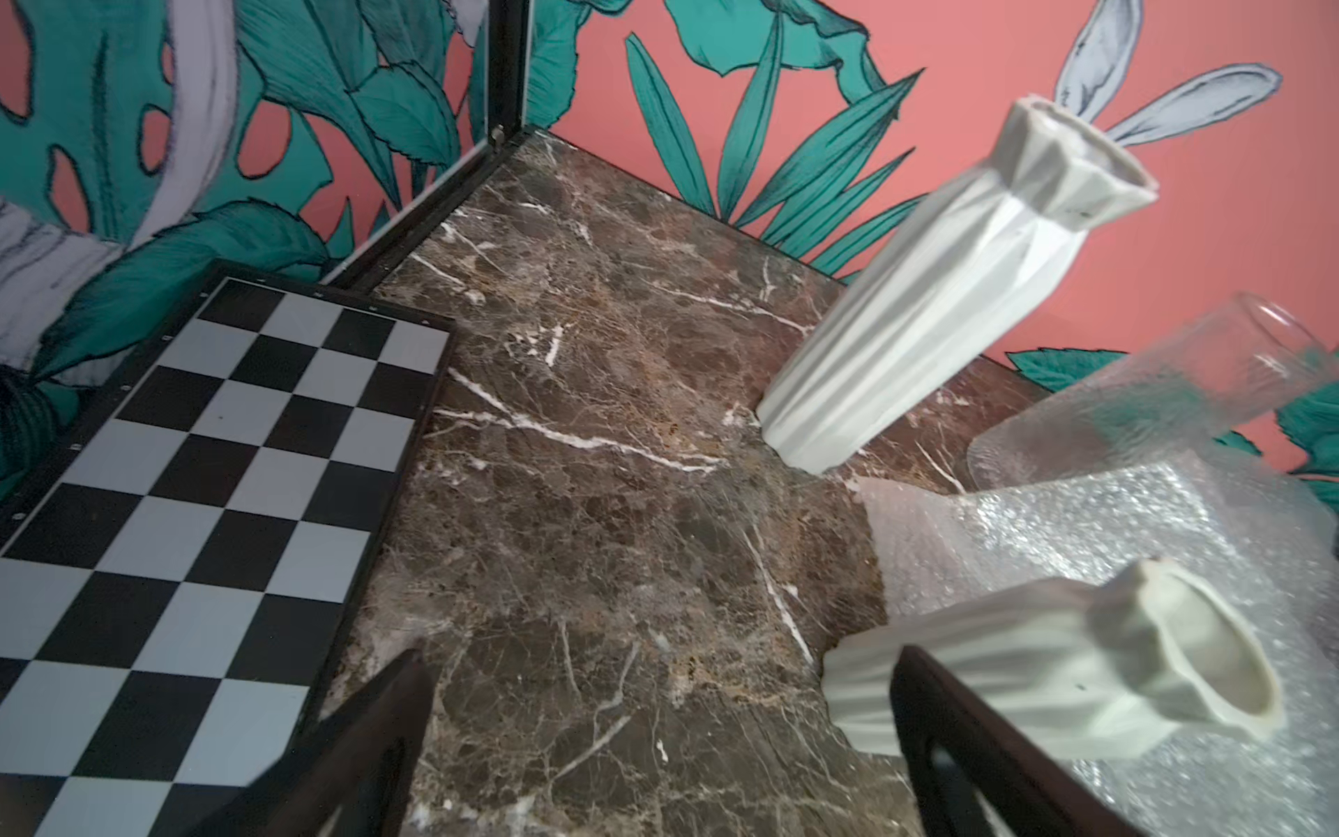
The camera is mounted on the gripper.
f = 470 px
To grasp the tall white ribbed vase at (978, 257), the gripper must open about 75 millimeters.
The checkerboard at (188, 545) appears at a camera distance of 209 millimeters.
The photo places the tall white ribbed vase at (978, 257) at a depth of 224 millimeters.
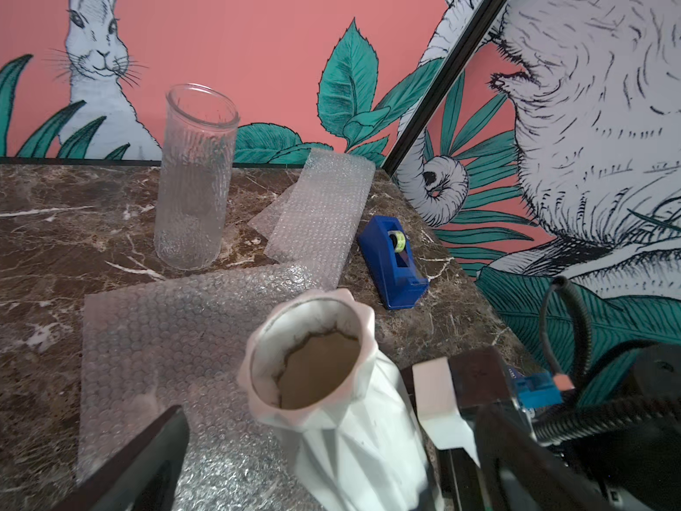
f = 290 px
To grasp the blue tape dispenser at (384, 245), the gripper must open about 77 millimeters.
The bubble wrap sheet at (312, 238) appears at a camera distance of 512 millimeters.
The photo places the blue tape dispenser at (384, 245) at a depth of 503 millimeters.
